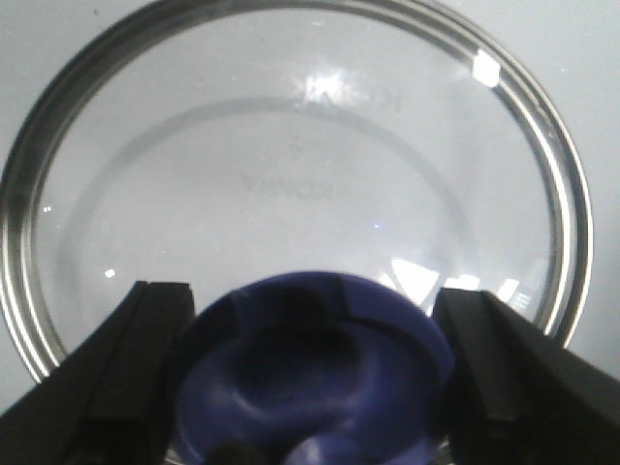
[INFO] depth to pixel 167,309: 0.094 metres
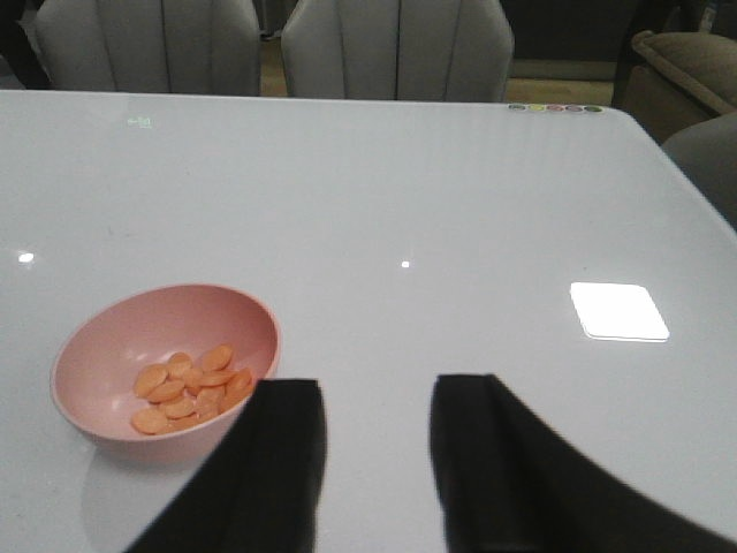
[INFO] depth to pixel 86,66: 1.219 metres
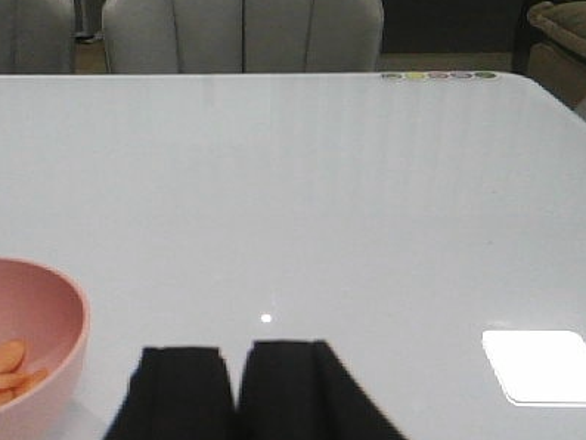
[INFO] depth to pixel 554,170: 0.638 metres
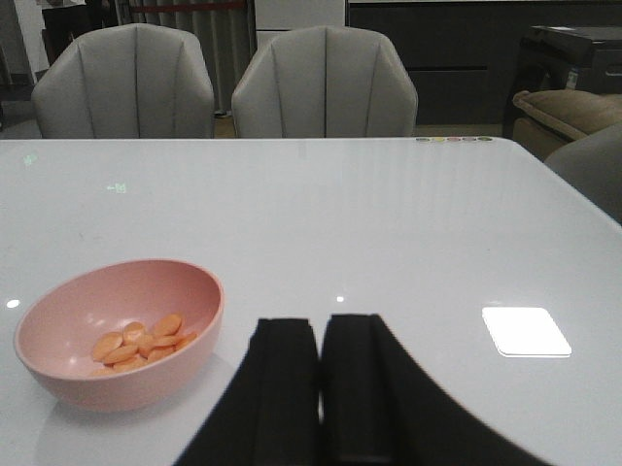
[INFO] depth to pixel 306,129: 1.258 metres
